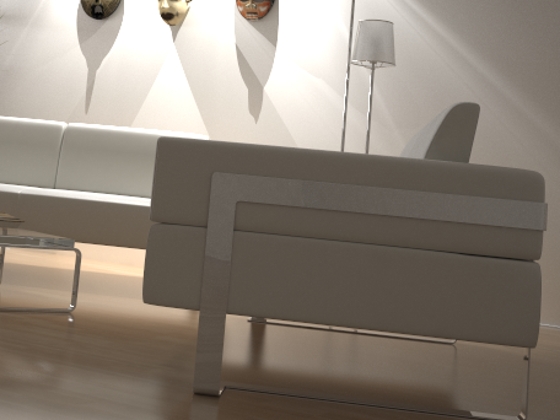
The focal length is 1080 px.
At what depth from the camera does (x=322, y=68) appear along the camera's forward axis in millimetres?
5731

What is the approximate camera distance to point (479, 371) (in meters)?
3.44

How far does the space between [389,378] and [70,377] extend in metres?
0.95

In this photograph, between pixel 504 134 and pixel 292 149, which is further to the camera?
pixel 504 134

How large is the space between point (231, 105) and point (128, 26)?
0.89 m

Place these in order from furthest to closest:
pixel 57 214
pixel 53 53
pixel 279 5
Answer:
1. pixel 53 53
2. pixel 279 5
3. pixel 57 214

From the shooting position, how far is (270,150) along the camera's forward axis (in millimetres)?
2529

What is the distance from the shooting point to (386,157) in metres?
2.52

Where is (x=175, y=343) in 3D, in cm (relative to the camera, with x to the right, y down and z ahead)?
(-32, 39, 332)

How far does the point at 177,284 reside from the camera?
254cm

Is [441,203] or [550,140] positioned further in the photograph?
[550,140]

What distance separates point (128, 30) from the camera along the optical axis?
6.33m

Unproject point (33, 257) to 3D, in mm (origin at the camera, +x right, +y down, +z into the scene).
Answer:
(-1390, 268, 6100)

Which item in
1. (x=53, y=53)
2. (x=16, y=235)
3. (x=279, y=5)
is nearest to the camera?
(x=16, y=235)

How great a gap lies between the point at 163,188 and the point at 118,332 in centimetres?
101

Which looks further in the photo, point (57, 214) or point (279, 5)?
point (279, 5)

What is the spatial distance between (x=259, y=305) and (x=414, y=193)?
1.43ft

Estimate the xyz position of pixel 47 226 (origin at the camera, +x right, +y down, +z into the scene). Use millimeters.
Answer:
(-1013, 74, 4688)

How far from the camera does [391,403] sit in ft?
8.81

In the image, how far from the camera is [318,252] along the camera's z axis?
2518 millimetres

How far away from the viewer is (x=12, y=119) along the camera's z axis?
540 centimetres

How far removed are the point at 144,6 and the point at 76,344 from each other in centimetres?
358

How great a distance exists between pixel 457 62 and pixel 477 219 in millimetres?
3017
